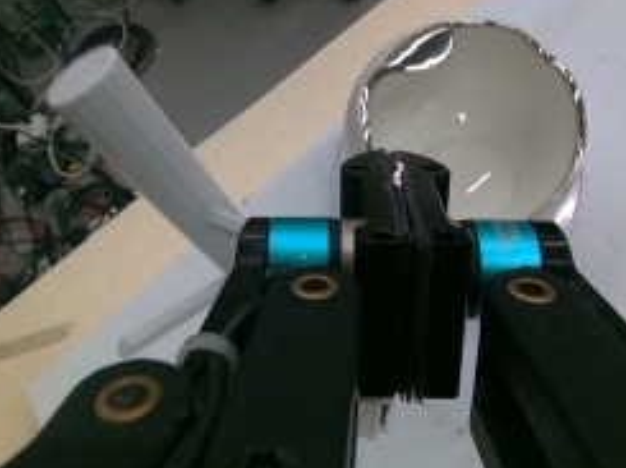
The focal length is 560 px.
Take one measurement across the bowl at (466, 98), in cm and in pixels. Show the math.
True size ≈ 13.0 cm
Edges: (349, 110), (583, 128)
Size in the image = √((583 - 349)² + (128 - 110)²) = 235 px
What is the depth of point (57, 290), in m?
0.425
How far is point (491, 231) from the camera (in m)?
0.090
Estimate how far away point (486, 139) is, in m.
0.372
